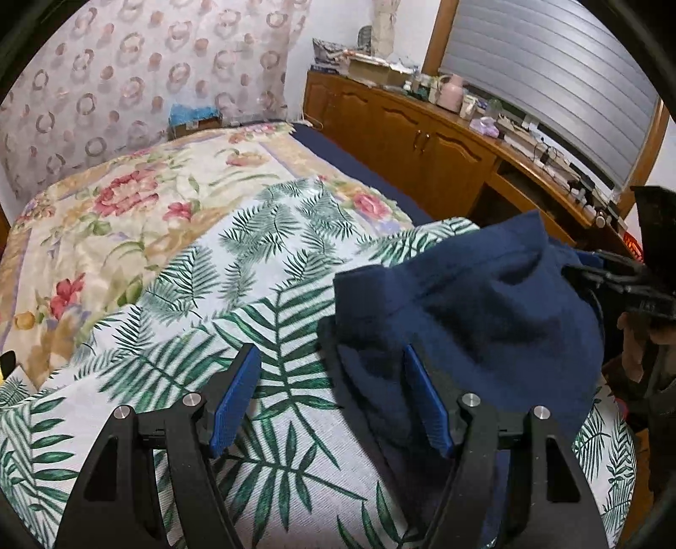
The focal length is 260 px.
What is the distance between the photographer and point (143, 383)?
0.337 feet

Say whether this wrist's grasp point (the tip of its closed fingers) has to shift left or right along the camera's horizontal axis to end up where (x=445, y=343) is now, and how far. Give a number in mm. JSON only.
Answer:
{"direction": "right", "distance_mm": 61}

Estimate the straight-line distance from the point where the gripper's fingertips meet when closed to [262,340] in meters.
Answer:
0.038

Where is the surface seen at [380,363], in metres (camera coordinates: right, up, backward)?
(0.023, -0.038, -0.120)

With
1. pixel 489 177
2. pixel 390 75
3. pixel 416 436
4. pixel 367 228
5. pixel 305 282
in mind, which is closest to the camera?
pixel 416 436

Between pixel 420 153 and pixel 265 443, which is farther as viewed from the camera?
pixel 420 153

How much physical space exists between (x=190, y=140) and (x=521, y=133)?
5.194 ft

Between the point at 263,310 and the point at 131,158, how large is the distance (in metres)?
1.086

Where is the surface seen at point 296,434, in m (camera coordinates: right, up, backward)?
(-0.017, -0.070, -0.108)

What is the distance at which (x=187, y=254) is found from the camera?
445mm

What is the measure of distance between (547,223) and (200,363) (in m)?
1.171

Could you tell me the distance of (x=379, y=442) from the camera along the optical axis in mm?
108

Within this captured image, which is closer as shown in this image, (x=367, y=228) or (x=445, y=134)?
(x=367, y=228)

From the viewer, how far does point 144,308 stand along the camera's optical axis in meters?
0.350

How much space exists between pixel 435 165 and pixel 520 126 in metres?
0.647

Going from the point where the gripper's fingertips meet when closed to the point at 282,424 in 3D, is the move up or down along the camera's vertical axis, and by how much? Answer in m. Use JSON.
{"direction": "down", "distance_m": 0.031}

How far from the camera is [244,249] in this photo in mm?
470

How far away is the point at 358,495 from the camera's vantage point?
3.63 inches

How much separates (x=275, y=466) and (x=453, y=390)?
8.4cm

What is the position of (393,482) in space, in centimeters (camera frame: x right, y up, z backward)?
(3.0, -9.6, -9.8)

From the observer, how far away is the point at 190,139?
2.769 ft

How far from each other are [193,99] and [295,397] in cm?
176.1

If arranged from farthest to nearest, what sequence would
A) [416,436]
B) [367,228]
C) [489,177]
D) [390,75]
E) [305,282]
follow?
1. [390,75]
2. [489,177]
3. [367,228]
4. [305,282]
5. [416,436]

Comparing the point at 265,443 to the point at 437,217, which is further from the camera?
the point at 437,217

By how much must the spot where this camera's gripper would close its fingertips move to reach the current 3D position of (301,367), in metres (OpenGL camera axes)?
(-0.016, -0.008, 0.000)

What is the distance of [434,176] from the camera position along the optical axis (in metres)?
1.119

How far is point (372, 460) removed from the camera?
0.105m
